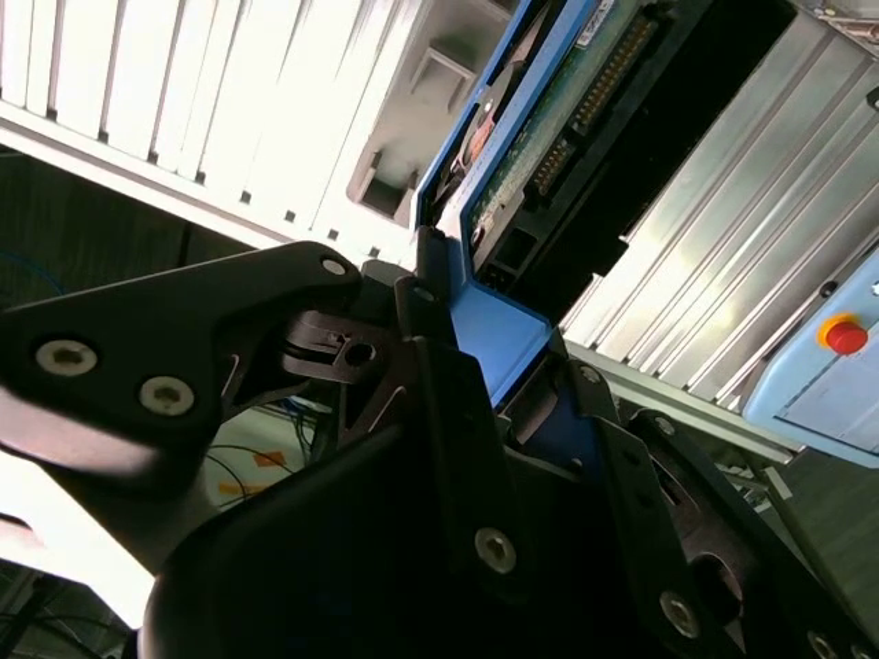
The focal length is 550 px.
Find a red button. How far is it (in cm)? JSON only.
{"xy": [846, 337], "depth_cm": 46.8}
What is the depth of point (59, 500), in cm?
6.5
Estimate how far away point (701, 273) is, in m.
0.503
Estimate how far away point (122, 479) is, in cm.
6.6
